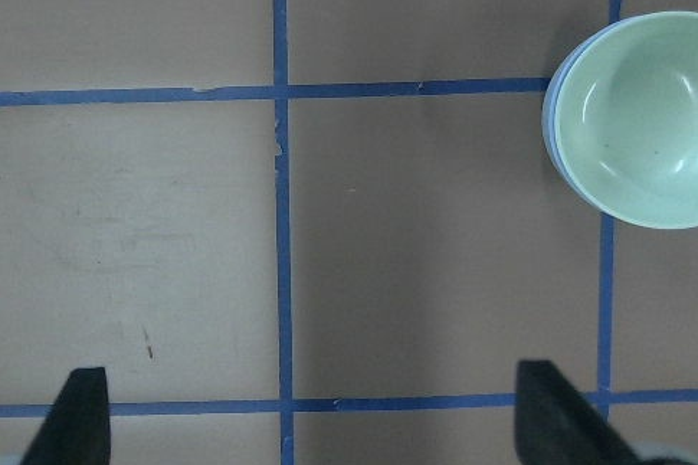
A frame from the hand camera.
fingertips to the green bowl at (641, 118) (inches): 16.7
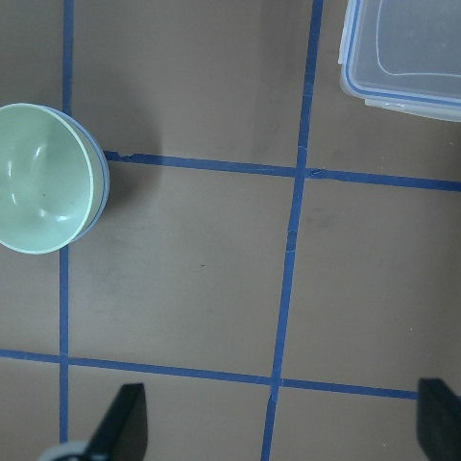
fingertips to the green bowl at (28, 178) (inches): 16.2
